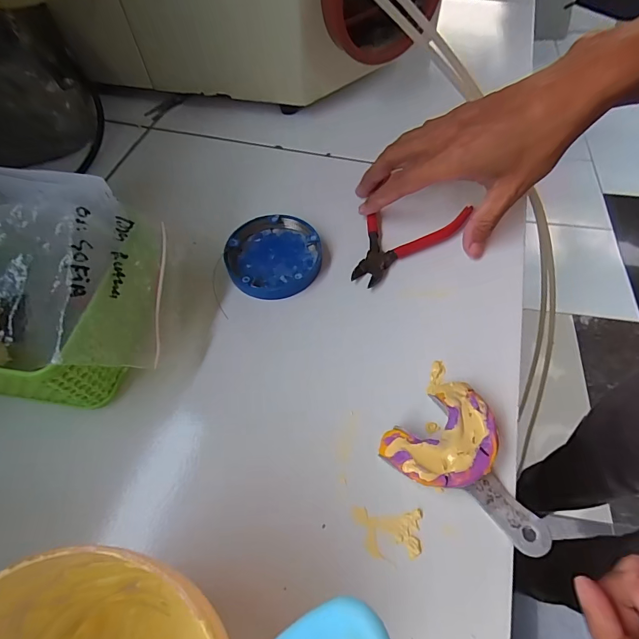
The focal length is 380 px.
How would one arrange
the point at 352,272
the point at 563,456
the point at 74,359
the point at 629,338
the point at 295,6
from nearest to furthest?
the point at 74,359
the point at 352,272
the point at 295,6
the point at 563,456
the point at 629,338

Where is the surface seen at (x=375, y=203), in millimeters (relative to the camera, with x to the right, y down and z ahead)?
(46, -95, 317)

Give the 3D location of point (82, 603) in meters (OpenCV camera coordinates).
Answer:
(-0.109, 0.130, 0.176)

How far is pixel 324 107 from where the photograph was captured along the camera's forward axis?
42.0 centimetres

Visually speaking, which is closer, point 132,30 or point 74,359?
point 74,359

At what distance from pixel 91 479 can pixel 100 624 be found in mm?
112

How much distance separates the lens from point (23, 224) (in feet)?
0.79

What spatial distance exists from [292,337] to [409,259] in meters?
0.12

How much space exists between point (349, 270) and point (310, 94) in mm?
262

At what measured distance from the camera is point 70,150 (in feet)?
1.32

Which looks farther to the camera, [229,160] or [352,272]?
[229,160]

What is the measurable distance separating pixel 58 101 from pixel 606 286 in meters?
1.69

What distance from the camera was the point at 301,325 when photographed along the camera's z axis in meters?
0.31

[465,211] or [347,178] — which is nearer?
[465,211]

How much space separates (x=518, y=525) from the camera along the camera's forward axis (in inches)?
8.44

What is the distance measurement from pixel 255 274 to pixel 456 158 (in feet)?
0.57

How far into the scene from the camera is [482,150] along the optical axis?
10.51 inches

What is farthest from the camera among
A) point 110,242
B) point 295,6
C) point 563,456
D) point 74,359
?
point 563,456

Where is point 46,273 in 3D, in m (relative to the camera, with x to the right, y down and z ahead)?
(-0.161, -0.027, 0.227)

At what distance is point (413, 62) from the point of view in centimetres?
39.2

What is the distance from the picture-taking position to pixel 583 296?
1.43 m

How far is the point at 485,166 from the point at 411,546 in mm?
251

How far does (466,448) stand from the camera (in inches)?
8.57
